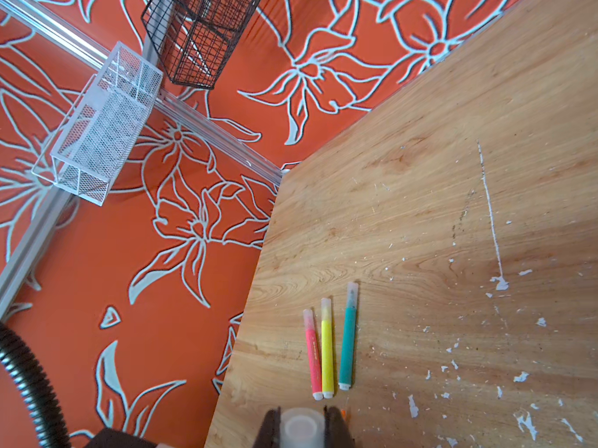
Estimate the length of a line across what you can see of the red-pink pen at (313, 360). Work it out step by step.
True size ≈ 13.4 cm
Edges: (308, 309), (318, 400)
Size in the image = √((318 − 308)² + (400 − 309)²) = 92 px
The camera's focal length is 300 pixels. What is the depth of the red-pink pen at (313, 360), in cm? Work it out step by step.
Distance = focal length × true size / size in the image = 300 × 13.4 / 92 = 43.7 cm
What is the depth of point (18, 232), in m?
0.54
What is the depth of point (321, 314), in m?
0.47
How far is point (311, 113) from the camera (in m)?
0.67
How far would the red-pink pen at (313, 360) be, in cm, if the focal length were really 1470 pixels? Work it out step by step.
Distance = focal length × true size / size in the image = 1470 × 13.4 / 92 = 214.1 cm
